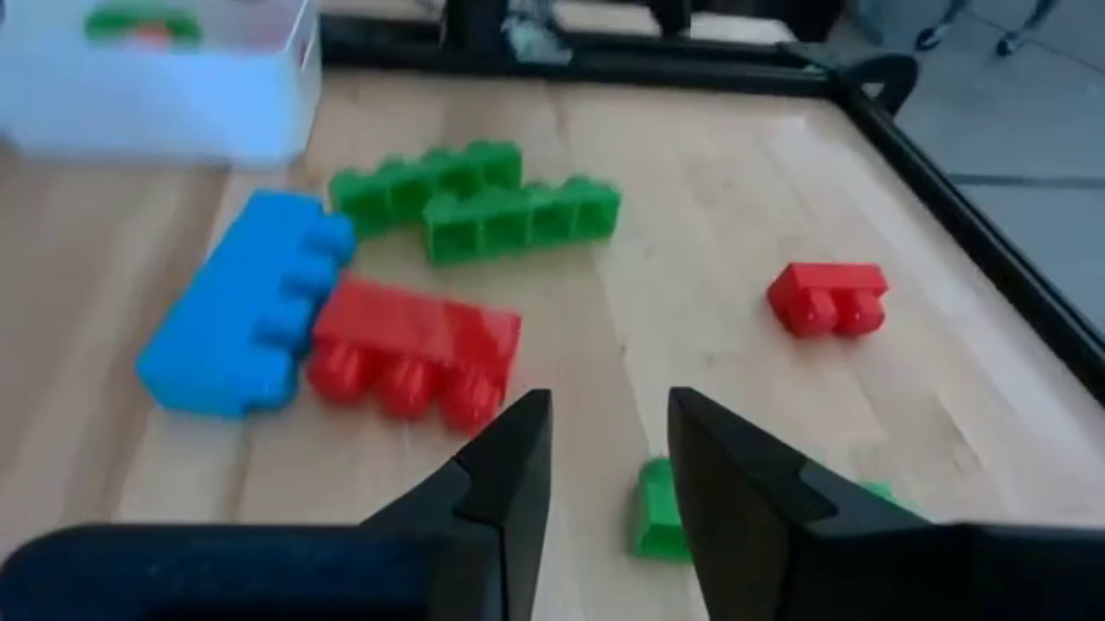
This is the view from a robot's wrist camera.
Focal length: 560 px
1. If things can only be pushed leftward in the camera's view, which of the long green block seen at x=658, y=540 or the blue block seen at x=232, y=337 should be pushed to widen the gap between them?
The blue block
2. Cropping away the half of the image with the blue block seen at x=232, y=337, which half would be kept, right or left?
Right
